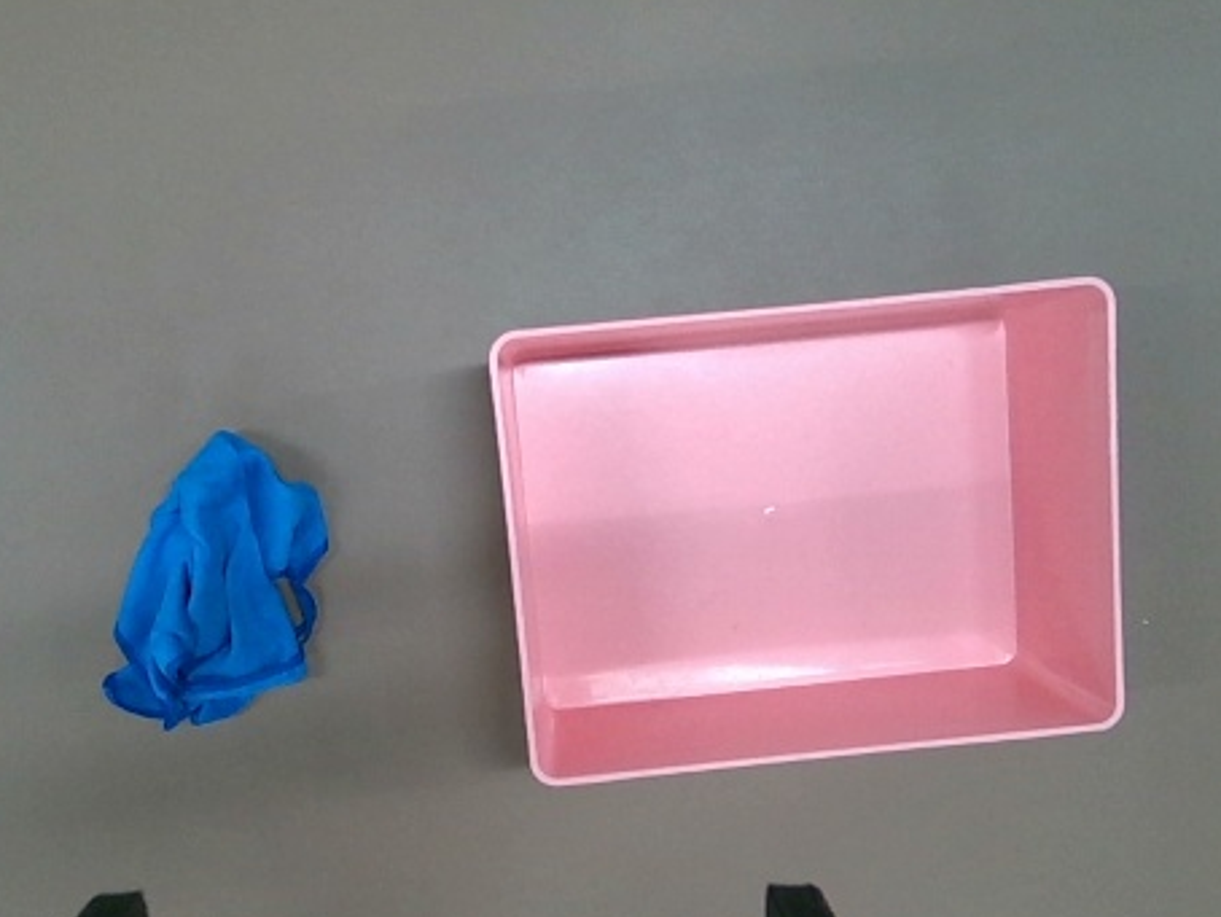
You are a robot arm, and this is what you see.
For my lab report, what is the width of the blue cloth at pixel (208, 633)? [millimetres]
approximately 107 millimetres

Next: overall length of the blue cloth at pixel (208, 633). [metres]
approximately 0.161 metres

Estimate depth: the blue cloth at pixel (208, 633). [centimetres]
approximately 59.2 centimetres

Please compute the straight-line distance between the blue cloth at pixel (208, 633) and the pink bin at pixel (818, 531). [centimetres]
approximately 36.4 centimetres

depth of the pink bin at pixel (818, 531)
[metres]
approximately 0.629 metres

